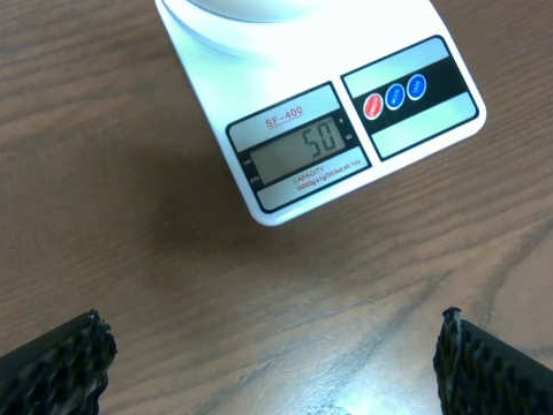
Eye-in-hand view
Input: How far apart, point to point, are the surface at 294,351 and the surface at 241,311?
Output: About 1.4 inches
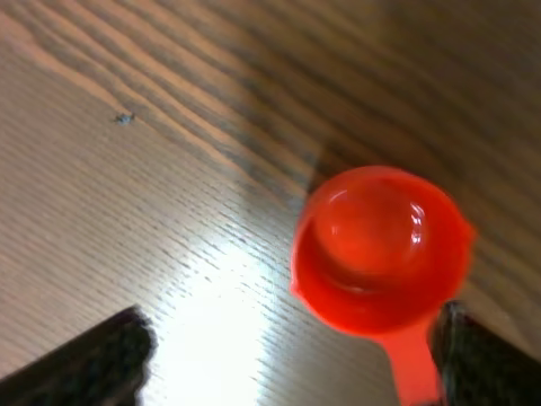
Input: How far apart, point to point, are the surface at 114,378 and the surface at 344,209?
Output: About 4.2 inches
